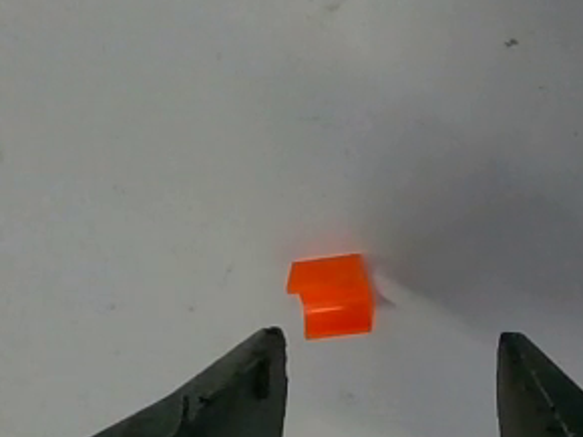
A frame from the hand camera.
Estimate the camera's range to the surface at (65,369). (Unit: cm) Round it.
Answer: Roughly 21cm from the viewpoint.
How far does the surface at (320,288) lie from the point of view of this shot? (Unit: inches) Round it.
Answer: Roughly 7in from the viewpoint.
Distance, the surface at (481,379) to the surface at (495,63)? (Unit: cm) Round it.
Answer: Looks like 9cm.
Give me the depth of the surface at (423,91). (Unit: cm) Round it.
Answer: It's roughly 15cm from the lens.
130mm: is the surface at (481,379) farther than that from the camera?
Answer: Yes
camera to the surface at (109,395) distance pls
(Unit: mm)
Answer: The camera is 217mm from the surface at (109,395).
